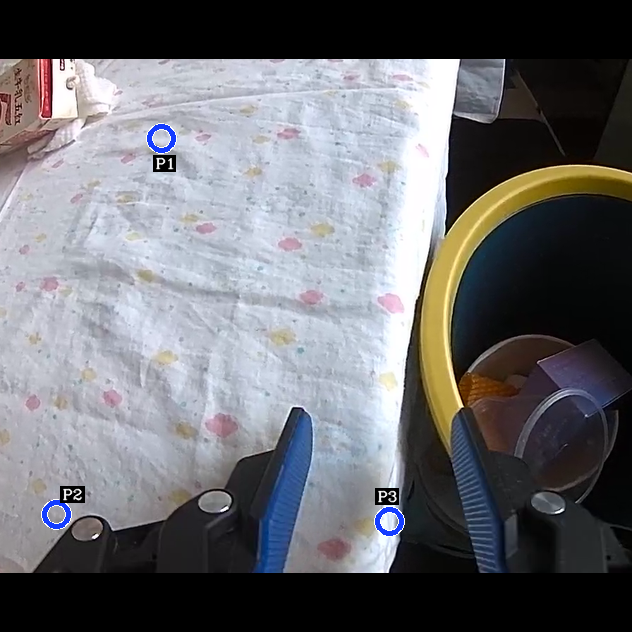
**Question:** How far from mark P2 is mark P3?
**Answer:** about 0.130 m

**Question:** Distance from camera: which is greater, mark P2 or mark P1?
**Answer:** mark P1

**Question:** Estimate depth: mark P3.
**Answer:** about 0.129 m

